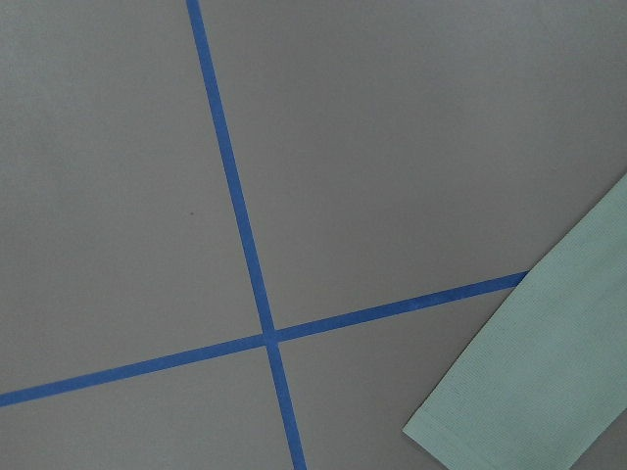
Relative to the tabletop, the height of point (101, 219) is 0.000 meters.
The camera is 0.370 meters above the tabletop.
